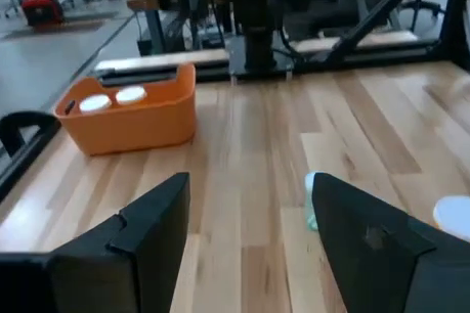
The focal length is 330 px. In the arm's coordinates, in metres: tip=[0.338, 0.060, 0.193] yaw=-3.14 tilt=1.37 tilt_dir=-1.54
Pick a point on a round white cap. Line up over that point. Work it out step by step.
Round white cap: pixel (465, 216)
Spot straight below the gripper: below the picture
Gap right in the picture: about 0.157 m
Gap up in the picture: about 0.101 m
Picture right, in the arm's axes = (cos(yaw), sin(yaw)) = (cos(-3.14), sin(-3.14)) = (-1.000, -0.002)
Picture up, in the arm's axes = (-sin(yaw), cos(yaw)) = (0.002, -1.000)
Move = gap right * picture right + gap up * picture up = 0.157 * (-1.000, -0.002) + 0.101 * (0.002, -1.000) = (-0.157, -0.101) m
Target = tip + move = (0.338, 0.060) + (-0.157, -0.101) = (0.181, -0.041) m
Length of the move = sqrt((-0.157)^2 + (-0.101)^2) = 0.187 m
Lined up before the move (within 0.02 m)? 0.187 >= 0.02, so no
